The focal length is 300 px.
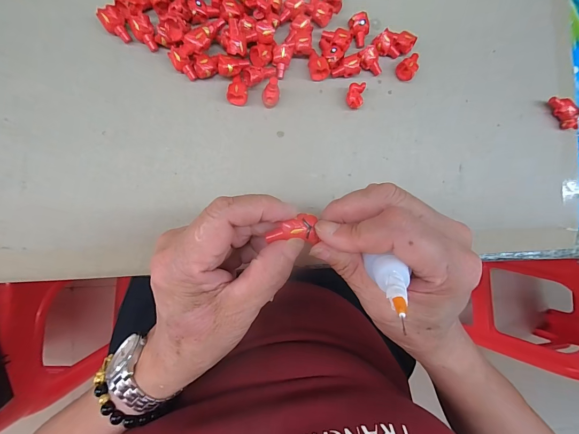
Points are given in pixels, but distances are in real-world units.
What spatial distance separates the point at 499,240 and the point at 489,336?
805 millimetres

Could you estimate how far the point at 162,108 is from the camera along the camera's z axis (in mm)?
247

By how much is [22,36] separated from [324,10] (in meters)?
0.236

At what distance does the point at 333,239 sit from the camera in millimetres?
163

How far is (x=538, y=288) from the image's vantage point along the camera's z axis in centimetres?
108.7

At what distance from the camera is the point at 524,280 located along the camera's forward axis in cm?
109.0

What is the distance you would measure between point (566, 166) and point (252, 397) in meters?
0.355

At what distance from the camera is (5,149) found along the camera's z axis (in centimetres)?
22.6

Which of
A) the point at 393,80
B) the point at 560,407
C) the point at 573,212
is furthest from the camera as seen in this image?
the point at 560,407

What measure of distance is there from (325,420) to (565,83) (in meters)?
0.377

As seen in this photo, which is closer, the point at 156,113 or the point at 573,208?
the point at 156,113

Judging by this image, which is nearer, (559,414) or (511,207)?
(511,207)

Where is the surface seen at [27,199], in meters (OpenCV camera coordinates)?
(-0.198, -0.013, 0.229)

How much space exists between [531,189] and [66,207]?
1.348ft

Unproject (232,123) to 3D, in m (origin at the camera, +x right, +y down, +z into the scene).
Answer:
(-0.048, -0.079, 0.255)

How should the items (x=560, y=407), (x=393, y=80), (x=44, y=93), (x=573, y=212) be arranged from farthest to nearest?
(x=560, y=407) → (x=573, y=212) → (x=393, y=80) → (x=44, y=93)

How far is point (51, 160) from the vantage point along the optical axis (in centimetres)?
23.1

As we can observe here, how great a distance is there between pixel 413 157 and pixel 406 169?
0.012 metres

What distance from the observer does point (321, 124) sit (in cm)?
26.6

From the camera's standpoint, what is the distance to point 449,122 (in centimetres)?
28.1

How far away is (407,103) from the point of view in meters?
0.274

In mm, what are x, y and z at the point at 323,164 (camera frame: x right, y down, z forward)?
(30, -46, 265)

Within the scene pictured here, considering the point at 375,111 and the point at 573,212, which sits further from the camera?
the point at 573,212
